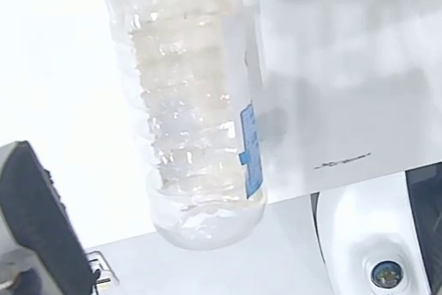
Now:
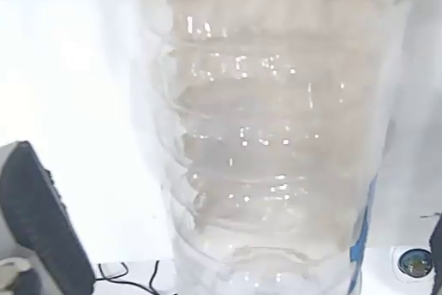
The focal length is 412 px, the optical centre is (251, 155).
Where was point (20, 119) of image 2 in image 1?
[49, 128]
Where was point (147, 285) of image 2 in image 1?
out of view
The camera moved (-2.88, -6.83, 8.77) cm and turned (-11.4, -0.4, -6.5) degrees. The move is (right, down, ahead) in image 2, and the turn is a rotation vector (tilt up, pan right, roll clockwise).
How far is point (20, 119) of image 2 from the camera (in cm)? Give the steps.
Same point in image 1: (49, 128)
Lens distortion: small
Without the rotation = (49, 128) rotated by (11.4, 0.4, 6.5) degrees = (54, 20)
Disparity in y = 20 - 119 = -99 px
Pixels from centre = 20 - 155 = -135 px
Depth = (focal length * move down - pixels from centre * move ahead) / disparity = (412 * (-6.83) - (-135) * 8.77) / (-99) = (-2813.96 - (-1183.95)) / (-99) = -1630.01 / (-99) = 16.5 cm
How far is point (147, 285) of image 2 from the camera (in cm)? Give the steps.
Same point in image 1: out of view, so can't triangulate
Depth ≈ 127.3 cm
